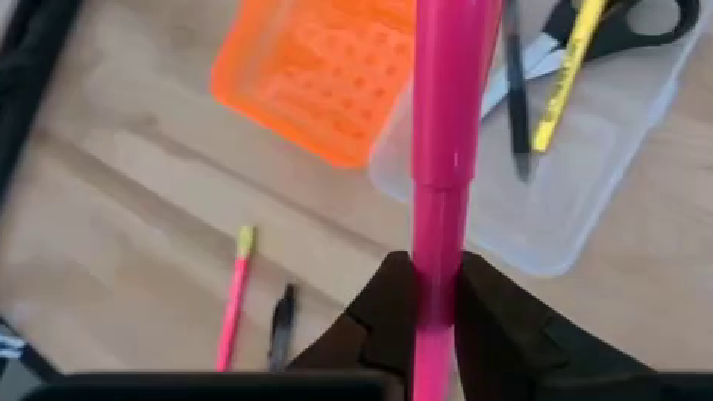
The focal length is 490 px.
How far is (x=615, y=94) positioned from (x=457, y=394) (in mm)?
192

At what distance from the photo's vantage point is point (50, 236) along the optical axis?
46.5cm

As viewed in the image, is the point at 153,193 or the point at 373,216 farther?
the point at 153,193

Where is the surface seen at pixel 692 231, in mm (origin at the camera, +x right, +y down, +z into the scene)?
(173, 16, 244)

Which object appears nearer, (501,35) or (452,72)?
(452,72)

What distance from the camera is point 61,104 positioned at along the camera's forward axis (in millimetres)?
477

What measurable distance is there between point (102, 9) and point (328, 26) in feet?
0.823

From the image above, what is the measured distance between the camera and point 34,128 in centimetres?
49.2

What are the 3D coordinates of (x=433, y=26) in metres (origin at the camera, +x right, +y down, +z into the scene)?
(0.010, -0.023, 0.063)

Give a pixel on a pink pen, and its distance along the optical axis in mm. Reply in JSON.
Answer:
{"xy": [440, 110], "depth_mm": 69}

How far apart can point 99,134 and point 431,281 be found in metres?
0.440

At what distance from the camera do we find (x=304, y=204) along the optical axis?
0.348m

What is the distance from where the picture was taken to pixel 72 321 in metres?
0.441

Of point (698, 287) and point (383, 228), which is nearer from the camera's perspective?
point (698, 287)

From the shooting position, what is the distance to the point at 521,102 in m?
0.284

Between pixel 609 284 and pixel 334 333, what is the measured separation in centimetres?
23.6

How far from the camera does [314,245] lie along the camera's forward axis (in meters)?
0.341

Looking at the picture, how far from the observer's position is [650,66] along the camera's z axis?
257mm
